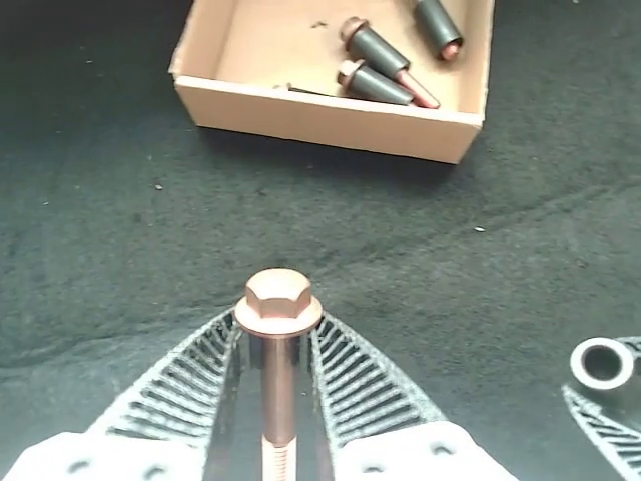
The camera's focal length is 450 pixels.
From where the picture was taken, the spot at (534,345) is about 23.2 centimetres away.
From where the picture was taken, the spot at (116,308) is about 26.0 centimetres away.
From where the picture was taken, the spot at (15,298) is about 26.9 centimetres away.
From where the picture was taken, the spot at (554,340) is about 23.2 centimetres away.
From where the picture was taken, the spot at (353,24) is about 31.3 centimetres away.
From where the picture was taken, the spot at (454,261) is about 25.6 centimetres away.
